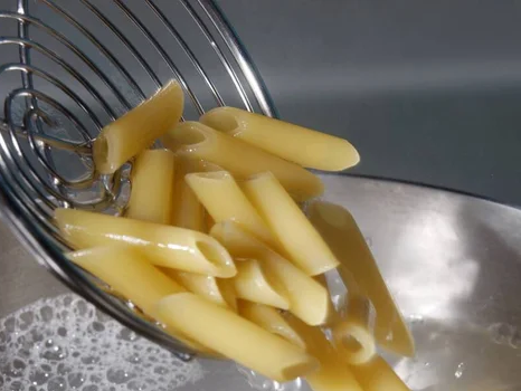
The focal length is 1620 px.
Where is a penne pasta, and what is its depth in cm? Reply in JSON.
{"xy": [147, 240], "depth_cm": 43.9}
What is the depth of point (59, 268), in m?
0.423
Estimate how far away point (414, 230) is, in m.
0.587
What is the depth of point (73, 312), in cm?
57.6
